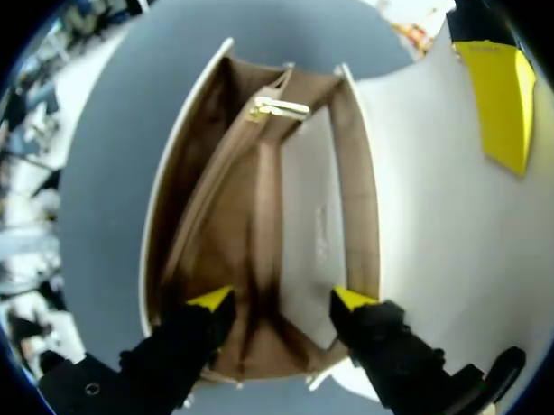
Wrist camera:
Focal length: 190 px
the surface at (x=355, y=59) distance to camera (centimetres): 24.0
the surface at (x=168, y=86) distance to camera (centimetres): 17.8
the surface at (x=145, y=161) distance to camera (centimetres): 16.6
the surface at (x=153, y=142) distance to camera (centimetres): 17.0
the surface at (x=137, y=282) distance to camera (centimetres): 15.2
